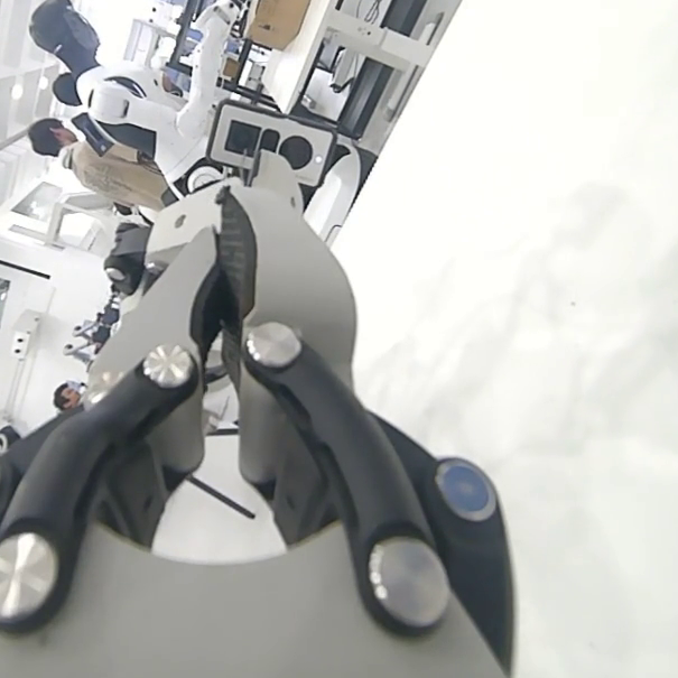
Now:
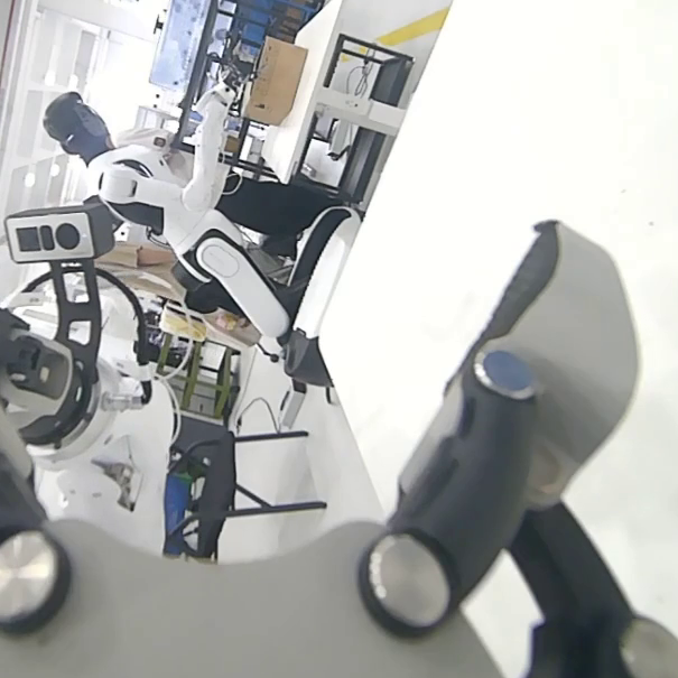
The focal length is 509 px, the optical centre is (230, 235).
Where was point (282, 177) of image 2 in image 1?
[283, 107]
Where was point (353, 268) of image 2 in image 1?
[360, 212]
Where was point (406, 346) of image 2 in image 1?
[415, 304]
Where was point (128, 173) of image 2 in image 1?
[119, 91]
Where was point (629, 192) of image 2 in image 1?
out of view
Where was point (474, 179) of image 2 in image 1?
[517, 126]
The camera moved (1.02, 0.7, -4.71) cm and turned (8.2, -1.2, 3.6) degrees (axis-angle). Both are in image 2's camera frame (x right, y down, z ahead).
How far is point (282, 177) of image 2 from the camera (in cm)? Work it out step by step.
Same point in image 1: (283, 107)
Lens distortion: small
Without the rotation = (283, 107) rotated by (-8.2, 1.2, -3.6) degrees = (287, 179)
Shift in x = 287 - 282 = 5 px, too small to triangulate
Estimated depth ≈ 164.6 cm
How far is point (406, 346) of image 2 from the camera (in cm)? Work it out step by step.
Same point in image 1: (415, 304)
Lens distortion: small
Without the rotation = (415, 304) rotated by (-8.2, 1.2, -3.6) degrees = (439, 368)
Shift in x = 439 - 406 = 33 px
Pixels from centre = 439 - 230 = 209 px
Depth = (focal length * move right - pixels from centre * move ahead) / shift = (509 * 1.02 - 209 * (-4.71)) / 33 = (519.18 - (-984.39)) / 33 = 1503.57 / 33 = 45.6 cm
